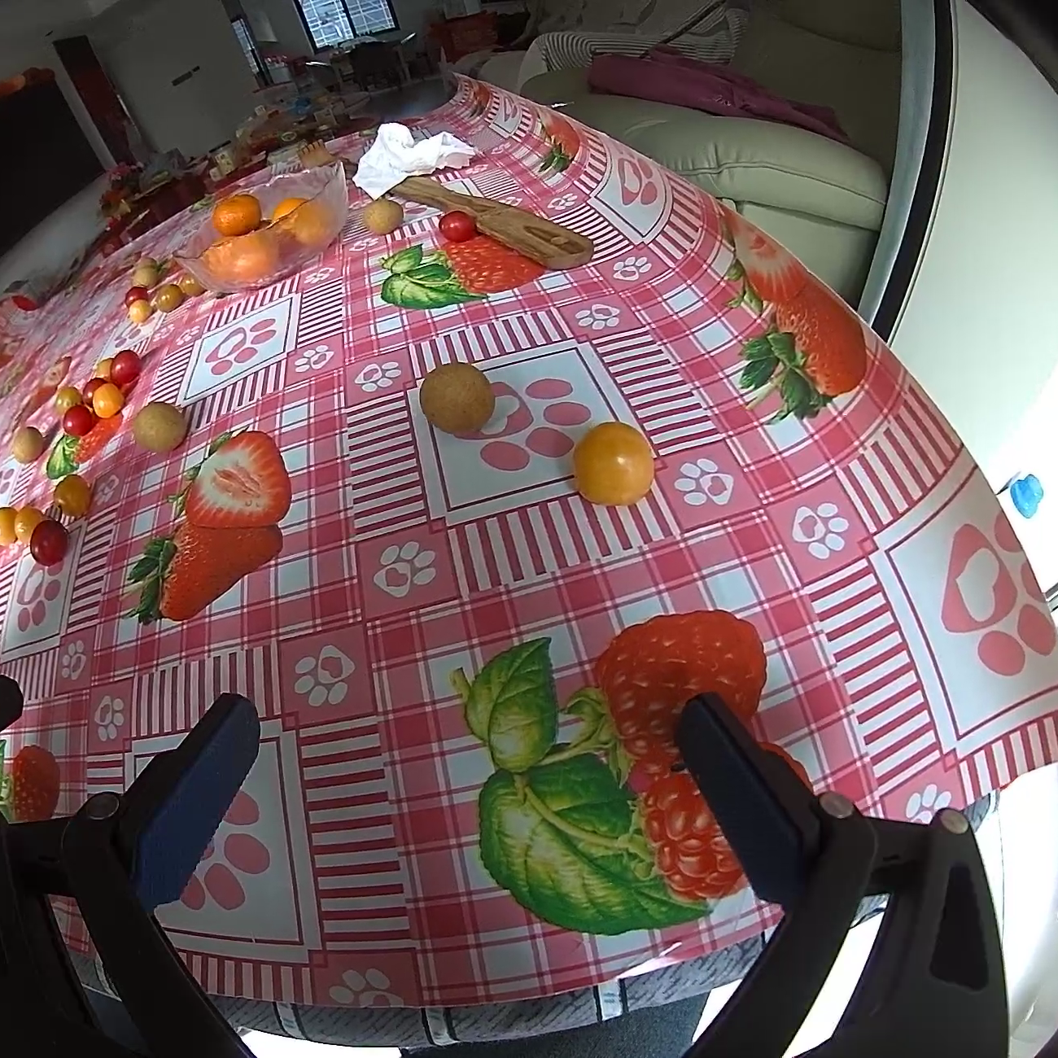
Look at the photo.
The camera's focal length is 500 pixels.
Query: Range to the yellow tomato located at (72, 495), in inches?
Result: 7.7
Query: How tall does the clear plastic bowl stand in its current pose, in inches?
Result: 2.0
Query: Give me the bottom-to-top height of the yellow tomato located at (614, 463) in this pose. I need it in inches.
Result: 0.8
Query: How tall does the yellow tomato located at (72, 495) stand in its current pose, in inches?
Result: 0.8
